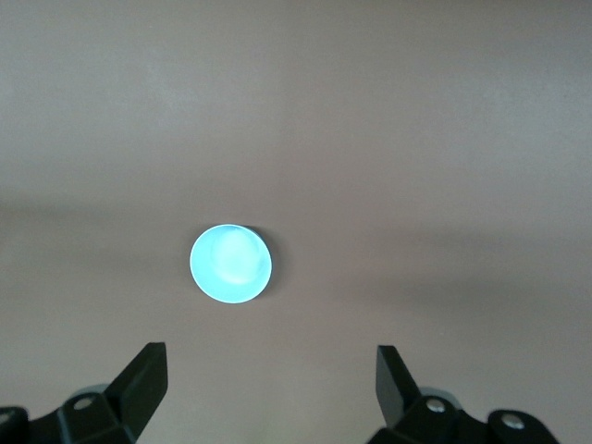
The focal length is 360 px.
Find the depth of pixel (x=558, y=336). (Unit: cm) approximately 55.3 cm
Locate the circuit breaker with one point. circuit breaker not visible
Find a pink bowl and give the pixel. not found
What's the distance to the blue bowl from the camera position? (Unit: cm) approximately 55.8 cm
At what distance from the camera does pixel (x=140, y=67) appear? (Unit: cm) approximately 50.5 cm
